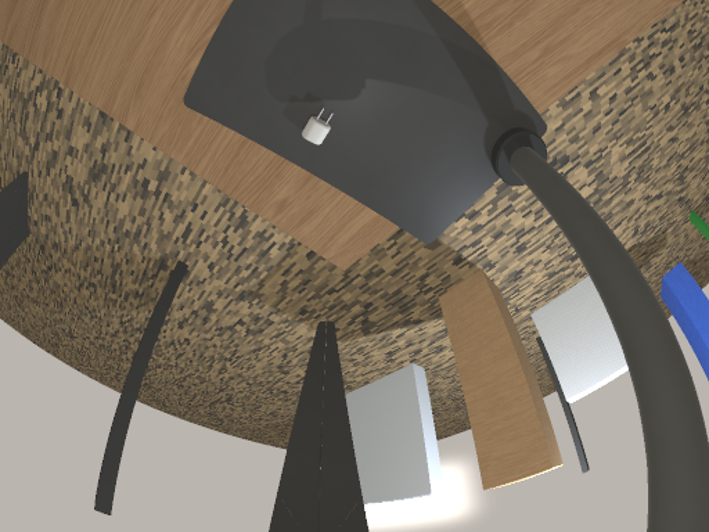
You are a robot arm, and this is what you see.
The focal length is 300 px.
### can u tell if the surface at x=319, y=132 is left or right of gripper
Left

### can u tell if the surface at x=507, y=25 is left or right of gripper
Right

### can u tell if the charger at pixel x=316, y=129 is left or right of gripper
Left

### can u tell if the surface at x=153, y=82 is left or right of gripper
Left

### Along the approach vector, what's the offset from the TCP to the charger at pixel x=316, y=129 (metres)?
0.282 metres

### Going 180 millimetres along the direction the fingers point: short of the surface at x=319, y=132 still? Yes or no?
Yes

